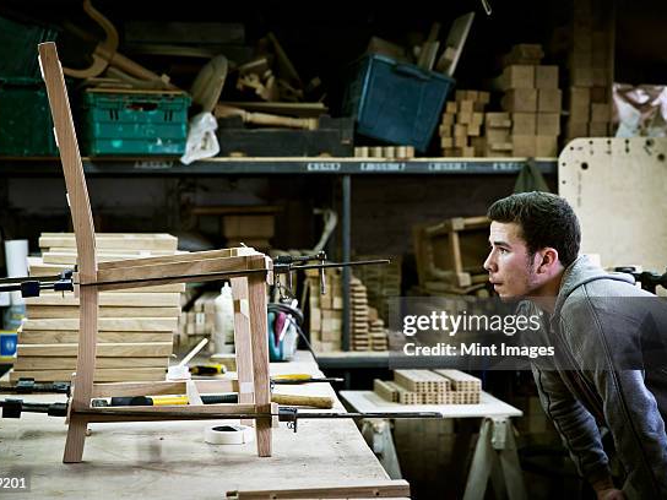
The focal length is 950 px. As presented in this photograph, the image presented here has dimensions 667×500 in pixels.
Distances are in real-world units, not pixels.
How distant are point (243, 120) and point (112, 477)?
3.62 meters

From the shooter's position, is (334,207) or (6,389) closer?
(6,389)

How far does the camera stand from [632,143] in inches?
228

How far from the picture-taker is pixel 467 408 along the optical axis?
4505 millimetres

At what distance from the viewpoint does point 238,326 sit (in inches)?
117

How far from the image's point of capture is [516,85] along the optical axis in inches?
230

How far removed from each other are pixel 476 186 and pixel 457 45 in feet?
4.70

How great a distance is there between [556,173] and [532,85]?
0.56 meters

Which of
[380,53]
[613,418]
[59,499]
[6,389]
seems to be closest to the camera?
[59,499]

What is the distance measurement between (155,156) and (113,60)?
642 mm

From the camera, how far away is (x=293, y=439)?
2762 millimetres

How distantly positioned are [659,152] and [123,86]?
126 inches

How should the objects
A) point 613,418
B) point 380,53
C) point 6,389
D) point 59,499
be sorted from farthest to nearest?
1. point 380,53
2. point 6,389
3. point 613,418
4. point 59,499

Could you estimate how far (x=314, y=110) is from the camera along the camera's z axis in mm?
5886

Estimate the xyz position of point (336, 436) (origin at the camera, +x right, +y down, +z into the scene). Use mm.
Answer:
(9, 550, 2805)

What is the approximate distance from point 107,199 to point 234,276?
4456 millimetres

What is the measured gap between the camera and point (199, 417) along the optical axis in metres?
2.47

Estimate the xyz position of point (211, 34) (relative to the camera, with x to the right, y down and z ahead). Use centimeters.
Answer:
(-78, -138, 612)

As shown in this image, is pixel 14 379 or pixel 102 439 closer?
pixel 102 439

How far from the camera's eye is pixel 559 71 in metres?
6.14

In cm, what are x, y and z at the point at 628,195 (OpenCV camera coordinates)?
(178, -33, 577)

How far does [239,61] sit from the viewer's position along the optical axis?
6.04m

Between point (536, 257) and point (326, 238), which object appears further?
point (326, 238)
